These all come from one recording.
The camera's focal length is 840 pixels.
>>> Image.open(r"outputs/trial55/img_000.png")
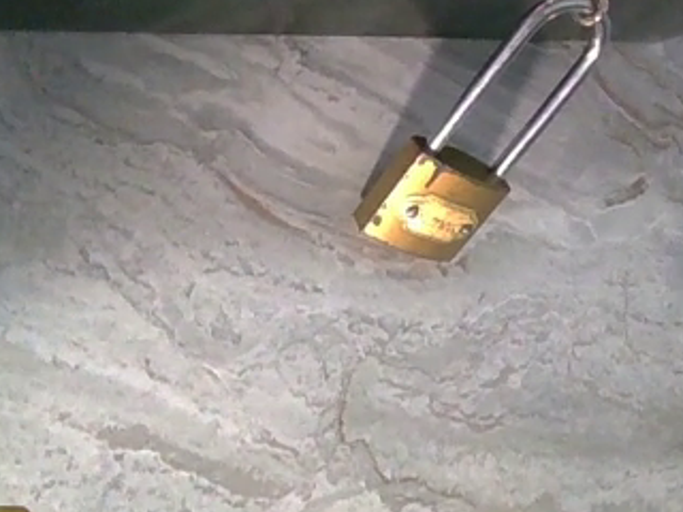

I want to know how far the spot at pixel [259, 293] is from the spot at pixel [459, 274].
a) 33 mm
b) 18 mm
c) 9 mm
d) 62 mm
d) 62 mm

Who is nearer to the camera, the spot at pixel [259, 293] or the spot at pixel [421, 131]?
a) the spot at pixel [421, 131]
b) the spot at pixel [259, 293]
b) the spot at pixel [259, 293]

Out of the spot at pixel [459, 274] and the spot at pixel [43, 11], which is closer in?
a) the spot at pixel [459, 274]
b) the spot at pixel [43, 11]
b) the spot at pixel [43, 11]

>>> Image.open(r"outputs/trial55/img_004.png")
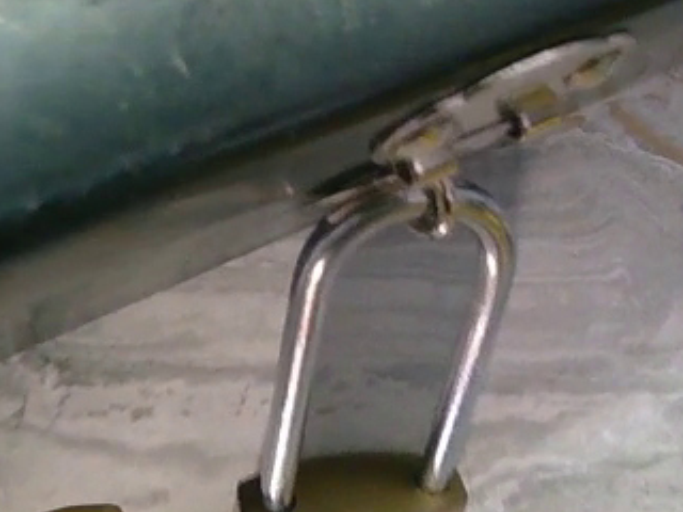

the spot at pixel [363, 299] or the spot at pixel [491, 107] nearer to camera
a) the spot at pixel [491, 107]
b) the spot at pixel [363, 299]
a) the spot at pixel [491, 107]

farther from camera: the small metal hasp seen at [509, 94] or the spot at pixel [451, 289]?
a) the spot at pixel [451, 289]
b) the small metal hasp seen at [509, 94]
a) the spot at pixel [451, 289]

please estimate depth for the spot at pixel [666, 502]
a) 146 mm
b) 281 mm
a) 146 mm

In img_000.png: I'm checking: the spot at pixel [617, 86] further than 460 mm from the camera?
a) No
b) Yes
a) No

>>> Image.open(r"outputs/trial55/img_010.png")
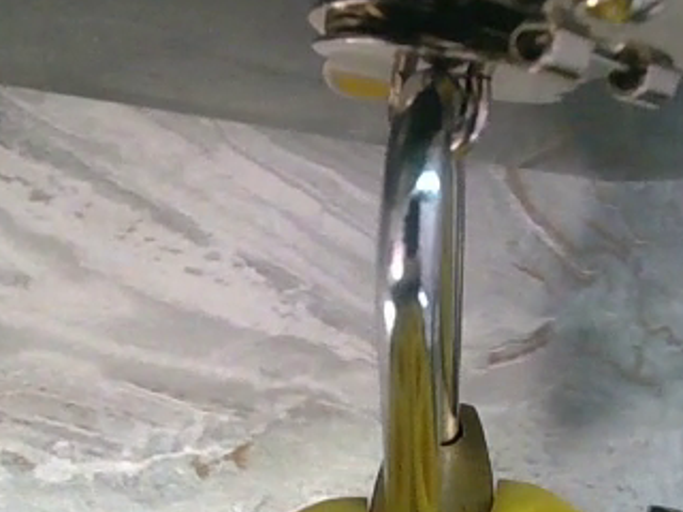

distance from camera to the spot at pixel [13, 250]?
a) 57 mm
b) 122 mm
b) 122 mm

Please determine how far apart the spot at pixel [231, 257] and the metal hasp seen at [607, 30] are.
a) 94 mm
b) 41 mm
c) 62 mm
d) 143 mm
a) 94 mm

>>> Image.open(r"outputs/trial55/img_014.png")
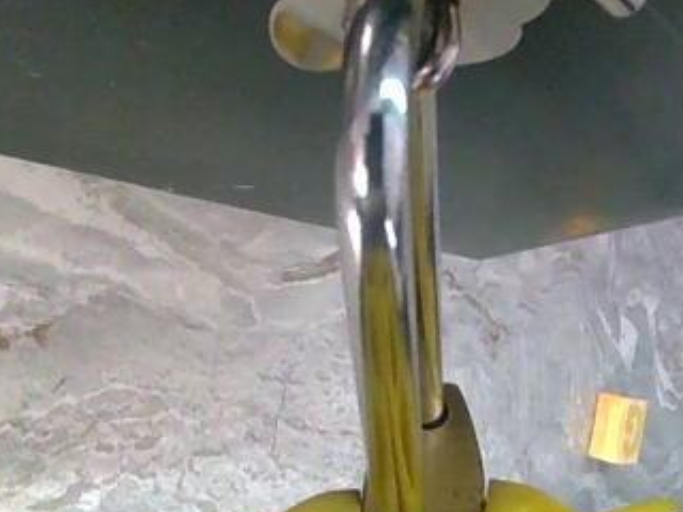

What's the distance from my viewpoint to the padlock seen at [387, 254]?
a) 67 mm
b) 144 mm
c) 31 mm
a) 67 mm

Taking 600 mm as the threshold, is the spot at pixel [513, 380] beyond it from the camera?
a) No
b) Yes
a) No

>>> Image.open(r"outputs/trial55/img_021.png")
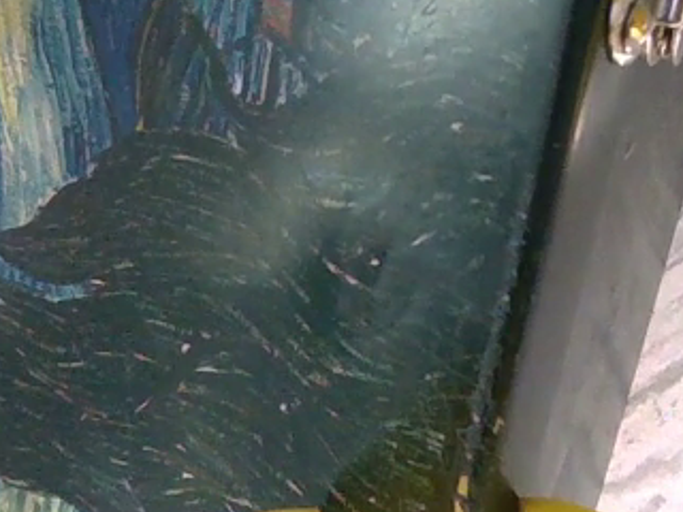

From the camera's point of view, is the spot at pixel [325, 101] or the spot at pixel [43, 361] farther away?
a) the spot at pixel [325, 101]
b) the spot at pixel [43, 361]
b) the spot at pixel [43, 361]

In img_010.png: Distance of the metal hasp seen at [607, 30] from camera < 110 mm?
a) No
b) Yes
b) Yes

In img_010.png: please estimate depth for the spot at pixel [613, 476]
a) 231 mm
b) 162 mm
a) 231 mm

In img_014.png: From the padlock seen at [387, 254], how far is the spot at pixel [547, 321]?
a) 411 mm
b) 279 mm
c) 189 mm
b) 279 mm

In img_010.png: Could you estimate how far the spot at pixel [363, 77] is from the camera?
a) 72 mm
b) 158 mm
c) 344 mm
a) 72 mm

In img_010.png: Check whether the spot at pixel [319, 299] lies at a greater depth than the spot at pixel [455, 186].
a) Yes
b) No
a) Yes

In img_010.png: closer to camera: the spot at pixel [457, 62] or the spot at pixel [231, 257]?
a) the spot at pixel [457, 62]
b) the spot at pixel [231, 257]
a) the spot at pixel [457, 62]

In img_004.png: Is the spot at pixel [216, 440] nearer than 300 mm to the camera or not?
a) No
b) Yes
b) Yes

